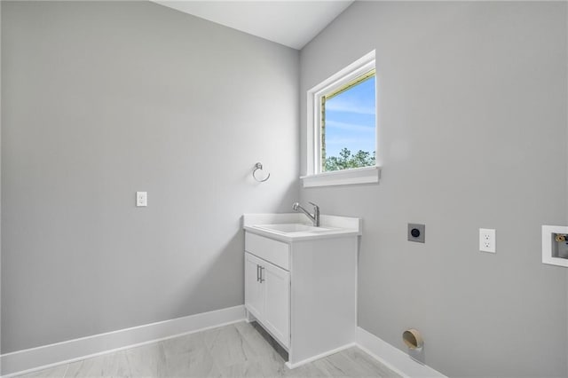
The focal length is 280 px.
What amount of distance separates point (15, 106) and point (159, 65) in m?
0.94

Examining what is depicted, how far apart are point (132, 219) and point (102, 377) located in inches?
38.8

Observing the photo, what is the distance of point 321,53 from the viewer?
250 centimetres

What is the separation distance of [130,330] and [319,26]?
9.40 feet

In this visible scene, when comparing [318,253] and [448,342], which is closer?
[448,342]

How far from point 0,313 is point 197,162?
152 centimetres

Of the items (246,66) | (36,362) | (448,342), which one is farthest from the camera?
(246,66)

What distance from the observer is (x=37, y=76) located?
1.79m

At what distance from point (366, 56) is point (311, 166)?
1065mm

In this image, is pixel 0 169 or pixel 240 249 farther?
pixel 240 249

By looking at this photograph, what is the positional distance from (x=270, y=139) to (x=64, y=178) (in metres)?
1.59

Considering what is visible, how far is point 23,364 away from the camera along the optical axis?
5.65 feet

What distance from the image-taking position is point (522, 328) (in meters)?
1.20

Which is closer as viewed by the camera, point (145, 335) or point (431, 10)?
point (431, 10)

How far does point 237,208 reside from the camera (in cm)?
247

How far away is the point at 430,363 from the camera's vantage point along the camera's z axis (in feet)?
5.08

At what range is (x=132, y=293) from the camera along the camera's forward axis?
2.05 metres

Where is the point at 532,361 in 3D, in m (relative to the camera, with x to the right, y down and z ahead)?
(1.05, 0.73, 1.17)

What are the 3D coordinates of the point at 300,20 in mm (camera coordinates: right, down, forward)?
(140, -1429, 2367)

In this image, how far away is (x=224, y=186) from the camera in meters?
2.41

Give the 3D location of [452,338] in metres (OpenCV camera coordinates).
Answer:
(0.88, 0.78, 1.46)

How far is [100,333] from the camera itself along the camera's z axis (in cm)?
194

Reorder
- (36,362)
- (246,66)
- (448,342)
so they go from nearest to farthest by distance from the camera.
(448,342)
(36,362)
(246,66)
